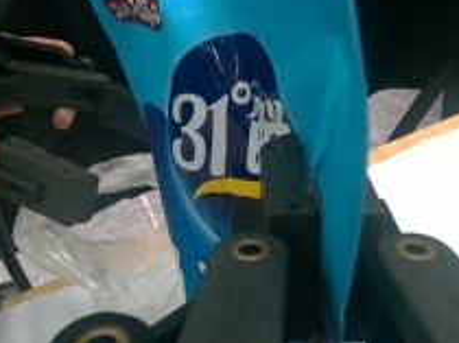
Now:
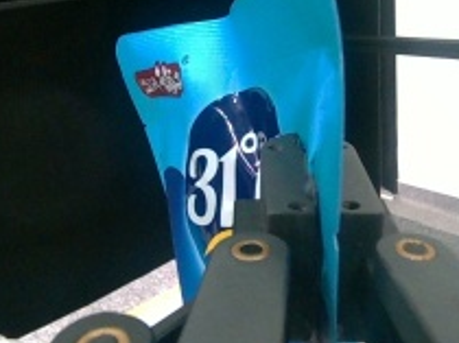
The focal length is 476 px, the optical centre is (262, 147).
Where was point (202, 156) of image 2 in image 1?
moved
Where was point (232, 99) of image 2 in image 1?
moved
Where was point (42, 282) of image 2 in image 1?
hidden
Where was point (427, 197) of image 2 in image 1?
out of view
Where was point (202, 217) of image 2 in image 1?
moved
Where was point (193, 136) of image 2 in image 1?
moved
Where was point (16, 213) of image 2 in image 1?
hidden
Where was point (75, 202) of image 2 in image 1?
hidden
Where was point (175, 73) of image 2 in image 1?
moved
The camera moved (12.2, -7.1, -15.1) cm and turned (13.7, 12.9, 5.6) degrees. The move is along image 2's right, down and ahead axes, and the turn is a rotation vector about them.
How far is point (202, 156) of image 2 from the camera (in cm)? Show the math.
Match in image 1: it moved, so can't triangulate
Estimated depth ≈ 17.3 cm
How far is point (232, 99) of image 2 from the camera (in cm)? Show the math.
Match in image 1: it moved, so can't triangulate
Estimated depth ≈ 16.5 cm
